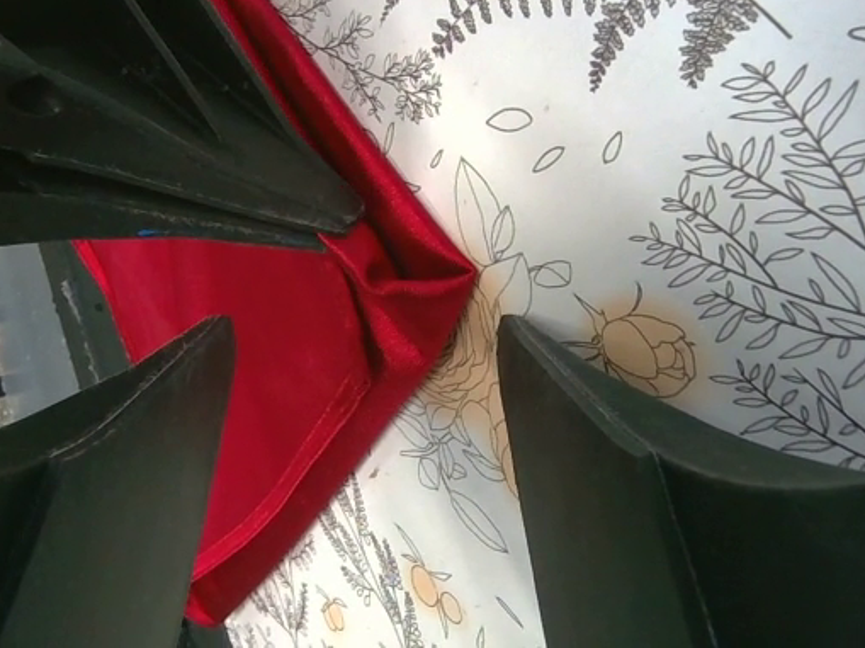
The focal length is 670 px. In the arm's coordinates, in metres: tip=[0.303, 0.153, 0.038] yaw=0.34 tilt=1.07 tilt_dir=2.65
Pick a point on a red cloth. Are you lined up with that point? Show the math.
Red cloth: pixel (342, 329)
Where the gripper would land if lowered vertically: (432, 317)
Error right in the image ≈ -0.043 m
Error up in the image ≈ -0.013 m
Image right, in the arm's axes = (cos(yaw), sin(yaw)) = (cos(0.34), sin(0.34)) = (0.943, 0.333)
Image up, in the arm's axes = (-sin(yaw), cos(yaw)) = (-0.333, 0.943)
Move = error right · image right + error up · image up = -0.043 · (0.943, 0.333) + (-0.013) · (-0.333, 0.943) = (-0.036, -0.027) m
New position = tip + move = (0.303, 0.153) + (-0.036, -0.027) = (0.267, 0.126) m
Length of the move = √((-0.036)² + (-0.027)²) = 0.045 m
Lined up (within 0.02 m)? 0.045 ≥ 0.02, so no
